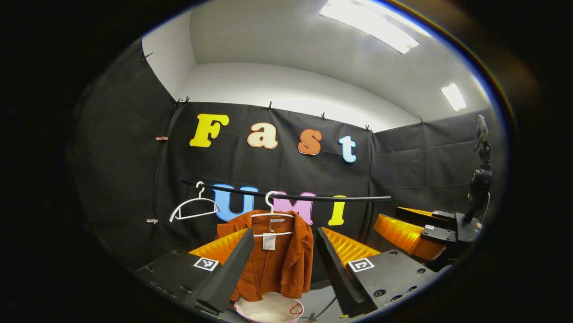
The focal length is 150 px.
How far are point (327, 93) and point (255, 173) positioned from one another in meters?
1.71

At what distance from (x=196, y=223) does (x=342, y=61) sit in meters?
2.71

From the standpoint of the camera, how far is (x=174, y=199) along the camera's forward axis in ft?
2.68

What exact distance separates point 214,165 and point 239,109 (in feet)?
1.88

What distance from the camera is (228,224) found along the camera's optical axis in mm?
402

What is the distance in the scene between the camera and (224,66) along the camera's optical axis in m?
1.70

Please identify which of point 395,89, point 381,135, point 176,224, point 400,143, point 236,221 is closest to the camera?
point 236,221

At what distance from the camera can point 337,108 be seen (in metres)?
1.78

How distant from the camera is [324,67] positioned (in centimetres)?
168.0

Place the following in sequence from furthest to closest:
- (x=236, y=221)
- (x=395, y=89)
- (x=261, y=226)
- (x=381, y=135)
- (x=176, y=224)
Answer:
1. (x=395, y=89)
2. (x=381, y=135)
3. (x=176, y=224)
4. (x=261, y=226)
5. (x=236, y=221)

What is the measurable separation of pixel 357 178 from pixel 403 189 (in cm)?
45.0

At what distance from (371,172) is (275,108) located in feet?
3.55

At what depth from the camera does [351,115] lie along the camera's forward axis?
1.75m

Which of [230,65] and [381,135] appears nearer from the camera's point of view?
[381,135]

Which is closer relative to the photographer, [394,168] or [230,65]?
[394,168]

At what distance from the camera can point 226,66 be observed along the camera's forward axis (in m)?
1.70

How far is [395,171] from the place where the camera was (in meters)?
0.84

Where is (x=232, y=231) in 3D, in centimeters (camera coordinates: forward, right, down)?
(38.9, -17.1, 24.2)

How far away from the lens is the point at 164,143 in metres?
0.85

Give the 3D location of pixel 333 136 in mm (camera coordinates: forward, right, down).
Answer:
(1184, 414, -279)

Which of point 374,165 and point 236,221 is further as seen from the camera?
point 374,165

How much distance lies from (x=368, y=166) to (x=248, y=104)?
1273 millimetres

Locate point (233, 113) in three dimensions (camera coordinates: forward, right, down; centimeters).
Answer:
(107.4, -44.0, -48.5)
